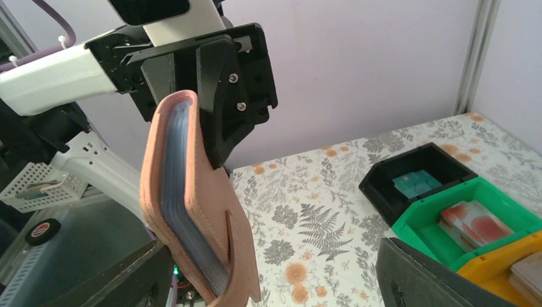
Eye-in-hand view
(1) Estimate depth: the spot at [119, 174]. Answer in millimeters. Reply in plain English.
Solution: From where the picture was taken, the spot at [119, 174] is about 441 millimeters away.
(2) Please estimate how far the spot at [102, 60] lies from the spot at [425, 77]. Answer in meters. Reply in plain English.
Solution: As the crow flies, the spot at [102, 60] to the spot at [425, 77] is 0.750 meters.
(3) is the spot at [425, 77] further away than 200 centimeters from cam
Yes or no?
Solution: no
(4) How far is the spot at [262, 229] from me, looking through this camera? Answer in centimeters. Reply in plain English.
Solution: From the lens, the spot at [262, 229] is about 61.2 centimeters away.
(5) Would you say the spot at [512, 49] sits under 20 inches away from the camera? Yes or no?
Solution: no
